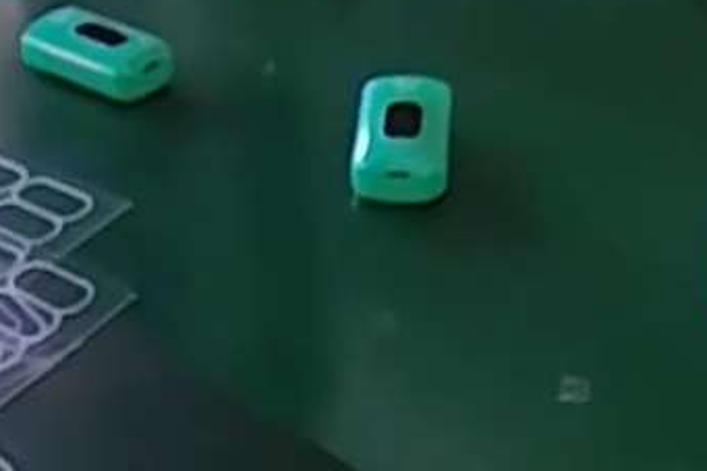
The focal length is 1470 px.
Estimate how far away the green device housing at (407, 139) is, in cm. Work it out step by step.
Edges: (400, 74), (400, 205)
Real size ≈ 5.2 cm
Size in the image = 205 - 74 = 131 px
Depth = focal length × real size / size in the image = 1470 × 5.2 / 131 = 58.4 cm
